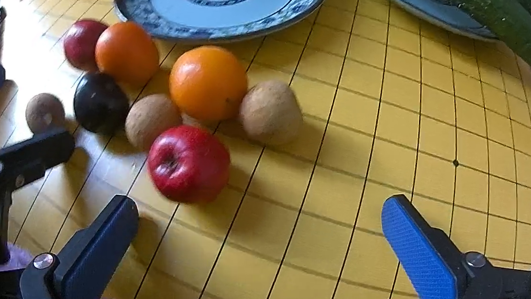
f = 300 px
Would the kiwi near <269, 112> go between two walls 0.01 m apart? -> No.
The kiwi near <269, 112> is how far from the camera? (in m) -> That's 0.111 m.
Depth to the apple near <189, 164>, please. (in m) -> Approximately 0.096 m.
